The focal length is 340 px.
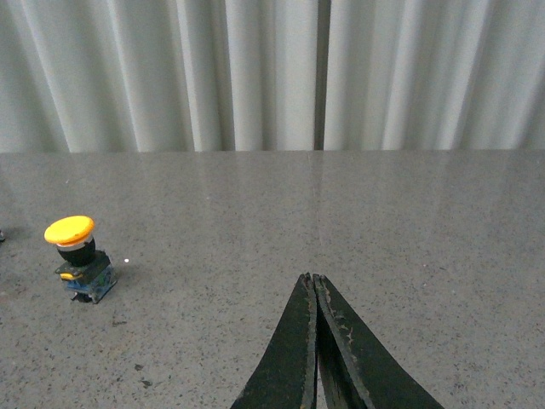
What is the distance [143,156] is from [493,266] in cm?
59.9

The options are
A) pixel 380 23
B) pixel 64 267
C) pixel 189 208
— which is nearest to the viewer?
pixel 64 267

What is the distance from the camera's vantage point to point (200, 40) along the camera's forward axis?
1.936ft

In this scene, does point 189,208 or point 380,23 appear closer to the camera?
point 189,208

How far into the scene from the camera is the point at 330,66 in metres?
0.600

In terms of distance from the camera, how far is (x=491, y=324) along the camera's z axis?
28.8cm

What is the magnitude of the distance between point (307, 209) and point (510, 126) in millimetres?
489

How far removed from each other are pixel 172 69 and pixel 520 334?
2.156ft

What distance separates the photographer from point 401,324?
0.955 ft

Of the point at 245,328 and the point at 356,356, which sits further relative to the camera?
the point at 245,328

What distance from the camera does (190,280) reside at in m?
0.345

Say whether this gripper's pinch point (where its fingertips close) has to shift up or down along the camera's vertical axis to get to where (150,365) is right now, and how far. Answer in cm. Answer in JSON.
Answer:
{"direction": "down", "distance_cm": 9.9}

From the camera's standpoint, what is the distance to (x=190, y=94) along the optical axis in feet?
2.091

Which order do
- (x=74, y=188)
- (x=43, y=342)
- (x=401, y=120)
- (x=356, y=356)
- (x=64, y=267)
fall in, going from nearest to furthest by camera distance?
(x=356, y=356), (x=43, y=342), (x=64, y=267), (x=74, y=188), (x=401, y=120)

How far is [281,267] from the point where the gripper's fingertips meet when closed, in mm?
264

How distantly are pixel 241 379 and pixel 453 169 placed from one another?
511mm

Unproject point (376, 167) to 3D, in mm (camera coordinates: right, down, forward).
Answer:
(182, -72, 592)

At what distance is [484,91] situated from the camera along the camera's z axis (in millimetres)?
643

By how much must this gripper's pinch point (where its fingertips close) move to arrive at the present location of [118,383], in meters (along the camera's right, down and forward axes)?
(-0.122, 0.106, 0.148)

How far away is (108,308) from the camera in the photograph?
0.313 m

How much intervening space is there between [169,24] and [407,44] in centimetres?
42.1

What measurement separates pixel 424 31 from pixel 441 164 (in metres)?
0.231

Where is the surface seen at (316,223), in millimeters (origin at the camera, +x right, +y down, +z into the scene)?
(56, 19, 435)

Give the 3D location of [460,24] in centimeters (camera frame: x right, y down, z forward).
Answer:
(32.4, -31.8, 58.0)

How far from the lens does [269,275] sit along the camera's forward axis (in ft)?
1.146

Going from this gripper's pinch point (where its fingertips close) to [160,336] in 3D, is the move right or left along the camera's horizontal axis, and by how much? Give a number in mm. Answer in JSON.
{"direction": "left", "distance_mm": 102}

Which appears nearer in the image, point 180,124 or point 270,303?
point 270,303
